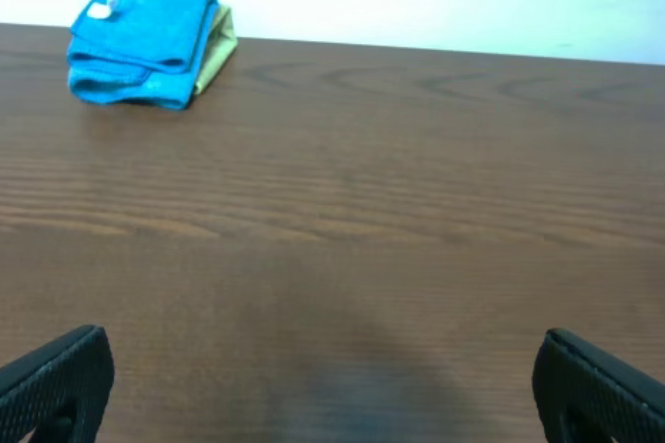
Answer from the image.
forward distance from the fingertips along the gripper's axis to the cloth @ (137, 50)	37.3 cm
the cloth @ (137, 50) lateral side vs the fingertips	left
